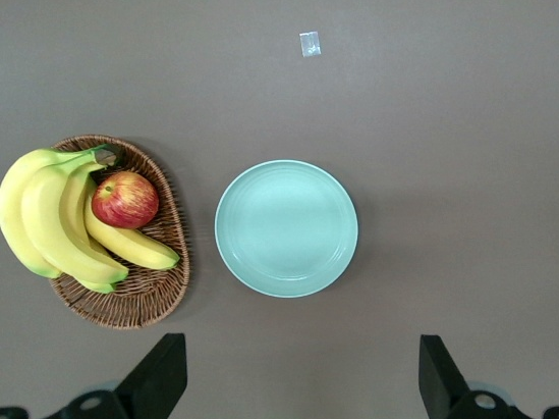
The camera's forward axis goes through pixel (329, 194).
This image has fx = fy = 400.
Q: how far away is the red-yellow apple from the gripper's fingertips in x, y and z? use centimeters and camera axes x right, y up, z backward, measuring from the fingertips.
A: -24.4, 5.4, -32.7
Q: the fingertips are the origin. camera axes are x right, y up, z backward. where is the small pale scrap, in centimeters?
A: -1.3, 25.6, -35.6
